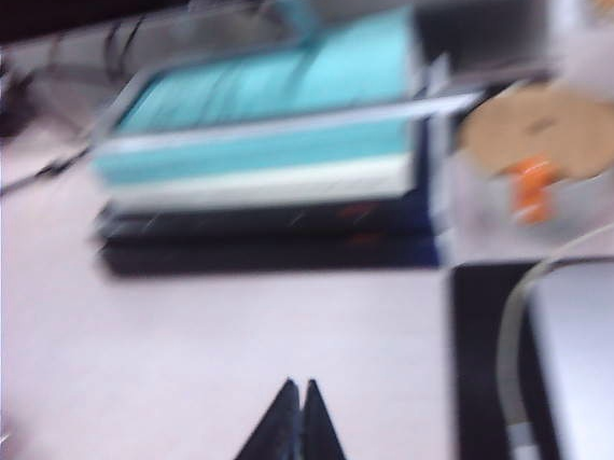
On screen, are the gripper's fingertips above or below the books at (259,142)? below
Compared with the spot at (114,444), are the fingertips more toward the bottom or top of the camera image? top
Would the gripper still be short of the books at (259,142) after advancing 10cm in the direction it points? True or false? true
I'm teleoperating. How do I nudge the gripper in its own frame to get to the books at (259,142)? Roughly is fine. 6cm left; 7cm down; 27cm forward
